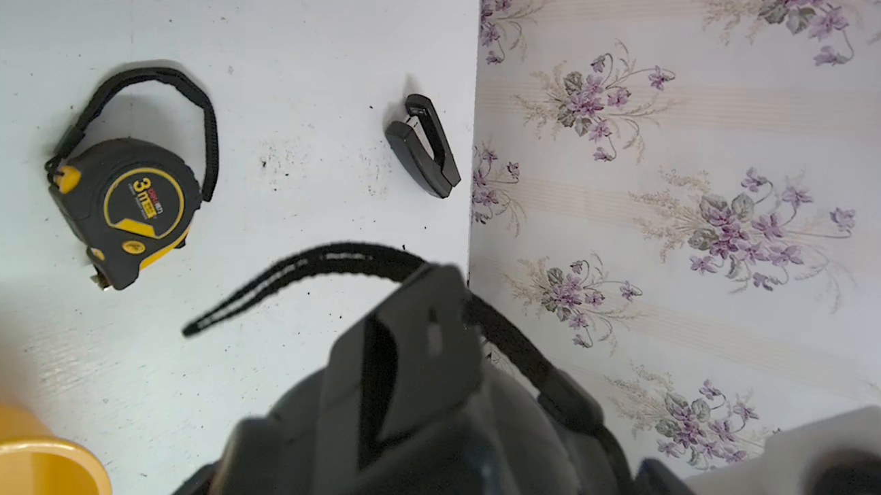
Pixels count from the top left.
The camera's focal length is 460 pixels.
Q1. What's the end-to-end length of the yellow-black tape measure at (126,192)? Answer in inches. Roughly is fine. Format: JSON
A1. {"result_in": 4}

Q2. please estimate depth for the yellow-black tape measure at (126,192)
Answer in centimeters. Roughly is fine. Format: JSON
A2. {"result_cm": 24}

